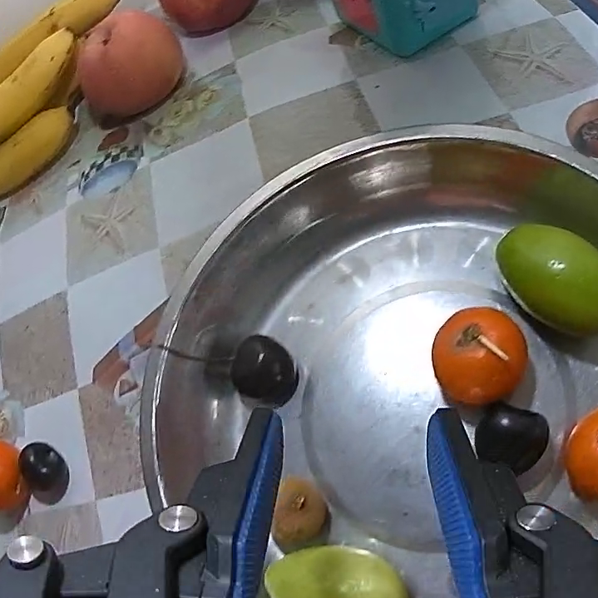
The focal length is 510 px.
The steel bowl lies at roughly 23.7 centimeters from the camera.
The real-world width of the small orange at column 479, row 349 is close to 3.6 centimeters.
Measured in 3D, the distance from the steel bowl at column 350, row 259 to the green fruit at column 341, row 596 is 14.7 centimeters.
